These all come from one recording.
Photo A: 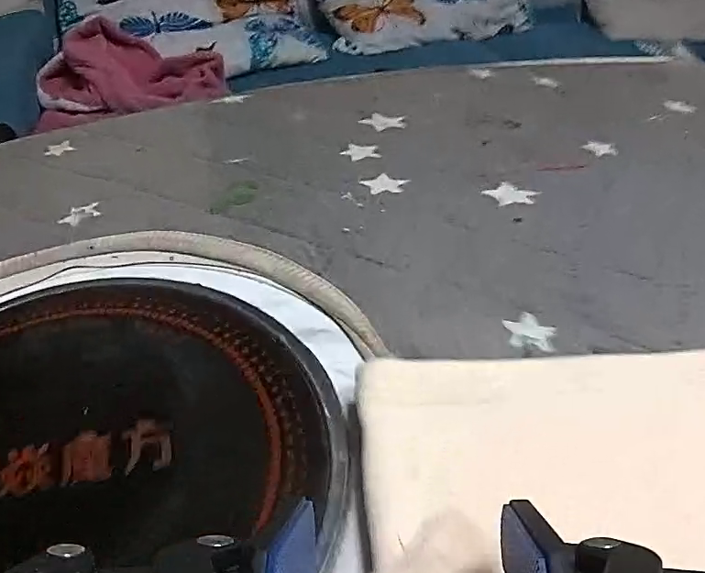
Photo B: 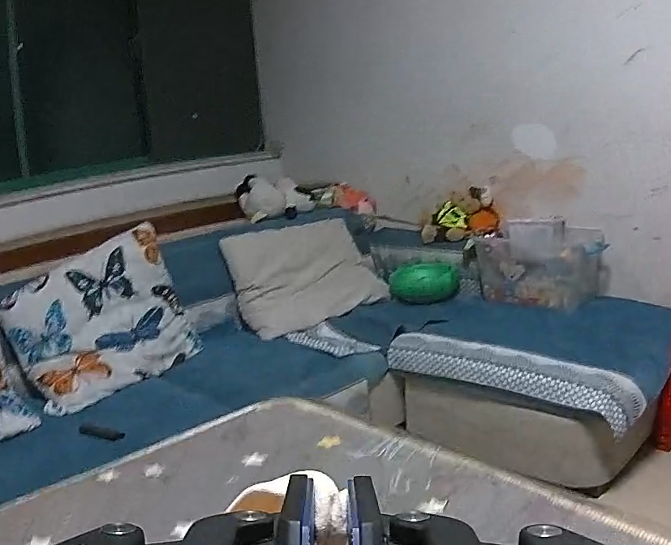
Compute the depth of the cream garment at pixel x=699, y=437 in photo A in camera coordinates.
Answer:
22.1 cm
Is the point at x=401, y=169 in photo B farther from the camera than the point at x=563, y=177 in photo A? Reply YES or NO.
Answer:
YES
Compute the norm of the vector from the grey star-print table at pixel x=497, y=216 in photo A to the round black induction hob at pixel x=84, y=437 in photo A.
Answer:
23.2 cm
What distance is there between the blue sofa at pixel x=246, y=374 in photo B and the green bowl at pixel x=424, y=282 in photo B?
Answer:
77.6 cm
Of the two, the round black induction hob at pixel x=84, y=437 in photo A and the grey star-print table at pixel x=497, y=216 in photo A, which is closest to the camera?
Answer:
the round black induction hob
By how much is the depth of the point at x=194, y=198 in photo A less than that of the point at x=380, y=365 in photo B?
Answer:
146.6 cm
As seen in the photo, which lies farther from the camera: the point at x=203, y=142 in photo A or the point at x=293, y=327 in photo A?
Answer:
the point at x=203, y=142 in photo A
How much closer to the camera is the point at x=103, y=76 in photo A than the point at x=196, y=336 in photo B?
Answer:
77.8 cm
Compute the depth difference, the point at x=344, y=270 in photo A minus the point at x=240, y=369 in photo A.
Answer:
4.4 cm
